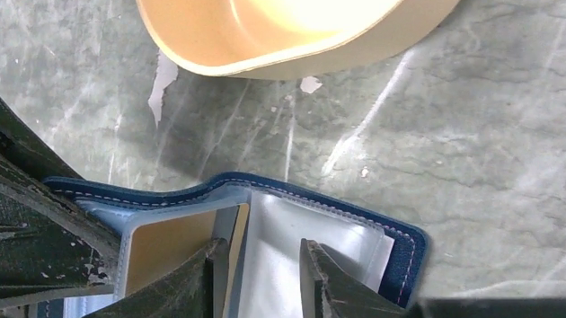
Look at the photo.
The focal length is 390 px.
**Question:** Distance from the jaw tips to the tan dish at (x=272, y=33) along the approach axis?
A) 6.1 cm
B) 3.4 cm
C) 1.9 cm
**Answer:** A

**Question:** In which direction and by how much should the end effector translate sideways to align with the tan dish at (x=272, y=33) in centimetres?
**Answer:** right by 0.3 cm

